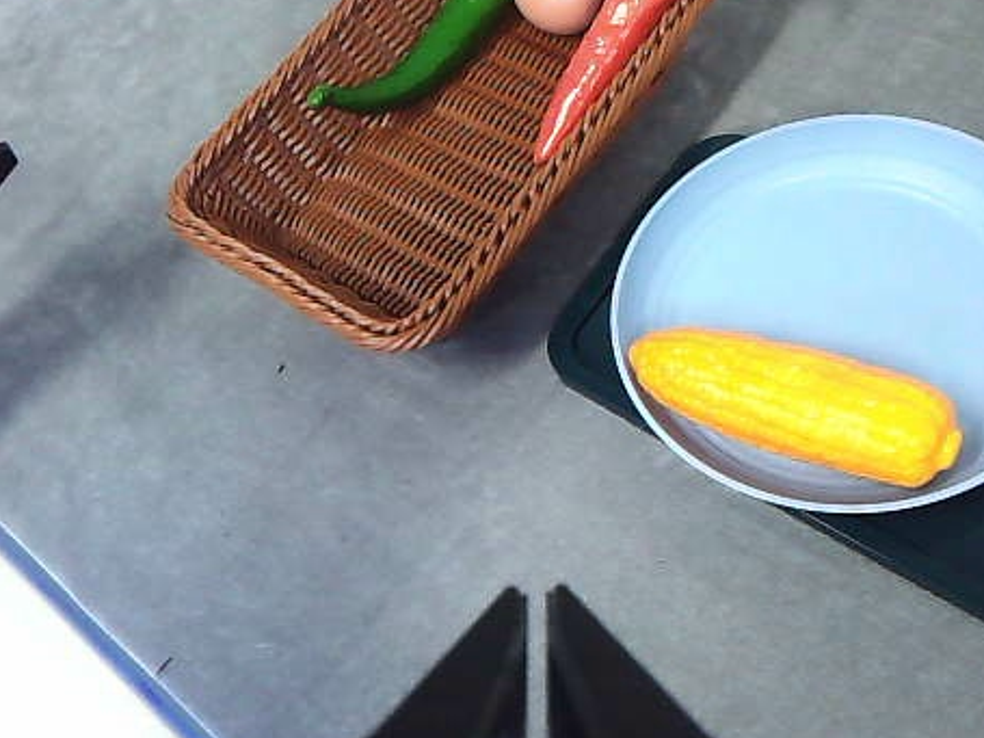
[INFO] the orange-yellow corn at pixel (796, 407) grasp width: 4.4 cm
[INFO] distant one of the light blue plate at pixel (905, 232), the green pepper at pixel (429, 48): the green pepper
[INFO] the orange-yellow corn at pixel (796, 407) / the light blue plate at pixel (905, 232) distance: 12.7 cm
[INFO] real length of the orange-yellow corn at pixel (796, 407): 13.7 cm
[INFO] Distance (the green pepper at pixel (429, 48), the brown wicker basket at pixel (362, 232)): 11.4 cm
